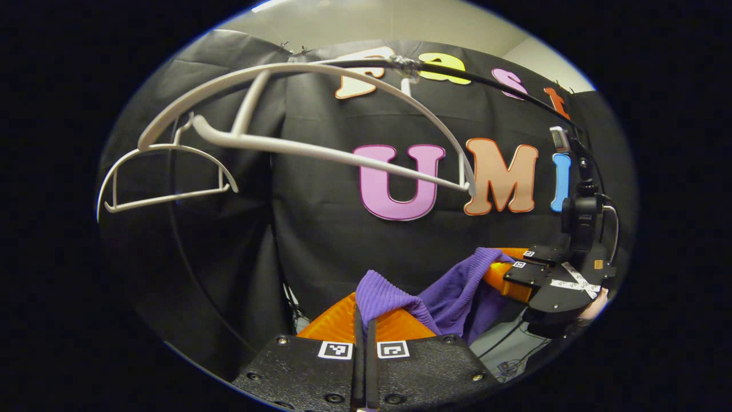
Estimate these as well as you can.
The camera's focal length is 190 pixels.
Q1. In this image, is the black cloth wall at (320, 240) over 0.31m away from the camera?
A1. yes

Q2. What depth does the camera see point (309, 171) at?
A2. 0.619m

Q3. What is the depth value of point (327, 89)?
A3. 0.585m

